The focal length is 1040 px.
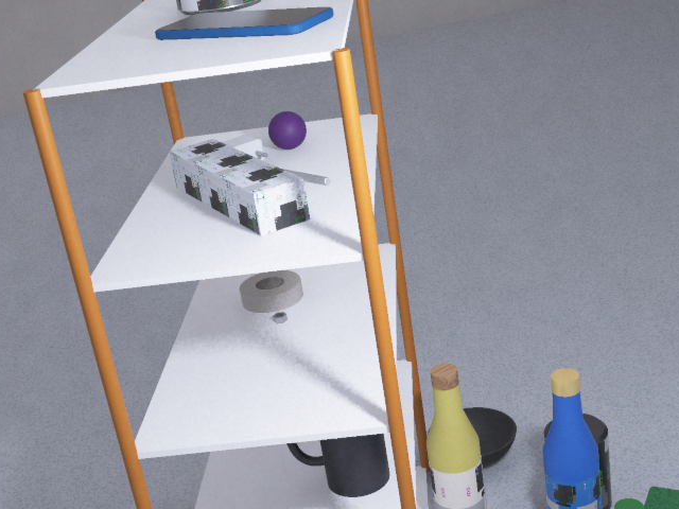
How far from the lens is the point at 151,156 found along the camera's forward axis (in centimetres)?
292.5

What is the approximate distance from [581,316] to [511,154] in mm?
868

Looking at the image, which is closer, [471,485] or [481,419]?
[471,485]

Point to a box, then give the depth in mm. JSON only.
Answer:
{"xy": [241, 186], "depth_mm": 890}

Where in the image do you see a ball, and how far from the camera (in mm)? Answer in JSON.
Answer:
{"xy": [286, 130], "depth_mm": 1077}

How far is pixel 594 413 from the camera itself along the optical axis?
1.433 m

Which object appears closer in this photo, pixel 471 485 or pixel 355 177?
pixel 355 177

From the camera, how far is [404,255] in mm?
2032

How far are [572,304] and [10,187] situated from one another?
1.716 m

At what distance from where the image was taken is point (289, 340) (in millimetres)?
1052

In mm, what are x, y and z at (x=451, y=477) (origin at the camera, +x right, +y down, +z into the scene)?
(125, 250, 1164)

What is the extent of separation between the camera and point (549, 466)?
1.123m

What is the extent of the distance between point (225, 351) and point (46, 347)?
938 millimetres

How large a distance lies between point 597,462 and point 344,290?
0.333 meters

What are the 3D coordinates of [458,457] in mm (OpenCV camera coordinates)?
(132, 225, 1153)

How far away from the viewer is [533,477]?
4.334 feet

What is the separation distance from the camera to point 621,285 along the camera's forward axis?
1.774m

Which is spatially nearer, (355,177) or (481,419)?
(355,177)

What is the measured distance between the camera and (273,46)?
2.636ft

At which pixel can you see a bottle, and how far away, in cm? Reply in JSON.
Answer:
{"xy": [453, 446], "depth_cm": 115.2}
